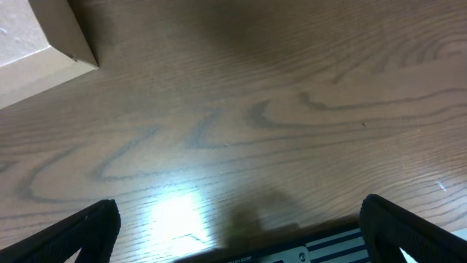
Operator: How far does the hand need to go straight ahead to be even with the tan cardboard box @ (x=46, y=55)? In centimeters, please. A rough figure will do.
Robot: 16 centimeters
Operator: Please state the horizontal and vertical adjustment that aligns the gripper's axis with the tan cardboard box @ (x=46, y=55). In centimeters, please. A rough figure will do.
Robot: left 18 centimeters and up 4 centimeters
